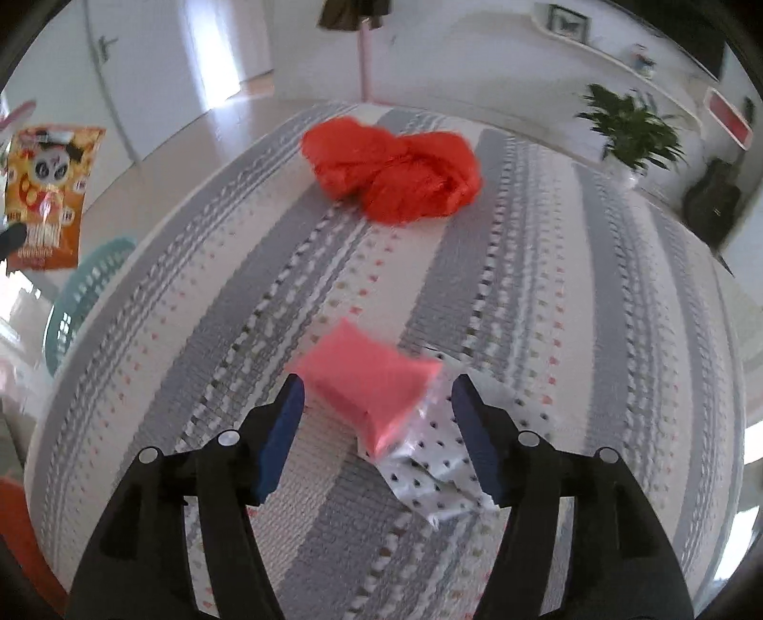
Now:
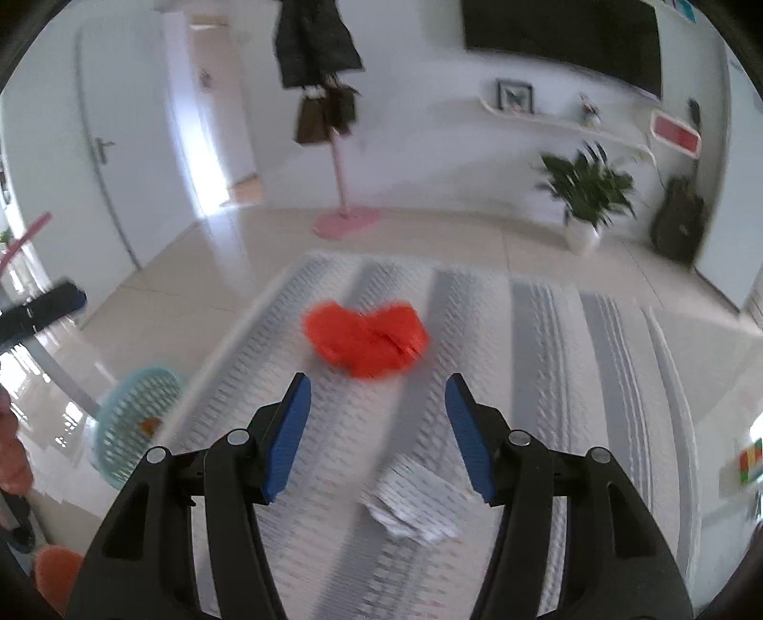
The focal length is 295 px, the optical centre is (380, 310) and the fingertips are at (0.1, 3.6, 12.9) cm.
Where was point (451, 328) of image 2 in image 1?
[509, 184]
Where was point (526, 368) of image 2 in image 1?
[604, 251]
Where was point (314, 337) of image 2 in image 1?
[317, 160]
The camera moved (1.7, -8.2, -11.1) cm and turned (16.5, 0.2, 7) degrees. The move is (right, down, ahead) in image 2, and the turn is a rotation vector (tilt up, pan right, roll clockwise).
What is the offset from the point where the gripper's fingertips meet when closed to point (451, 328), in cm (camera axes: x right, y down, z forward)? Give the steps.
In image 1: (509, 184)
Lens distortion: too large to triangulate
Depth ≈ 37.9 cm
Right of the camera ≈ 9.3 cm
Down from the camera ≈ 2.4 cm
Offset = (right, down, depth) − fingertips = (9.3, 2.4, 37.9) − (0.1, 3.6, 12.9) = (9.2, -1.2, 25.0) cm
Would closing now pinch that exact spot? no
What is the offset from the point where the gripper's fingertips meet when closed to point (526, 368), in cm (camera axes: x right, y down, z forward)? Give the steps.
In image 1: (604, 251)
Lens distortion: too large to triangulate
Depth ≈ 31.9 cm
Right of the camera ≈ 17.5 cm
Down from the camera ≈ 7.0 cm
Offset = (right, down, depth) − fingertips = (17.5, 7.0, 31.9) − (0.1, 3.6, 12.9) = (17.4, 3.4, 19.0) cm
Would closing now pinch that exact spot? no
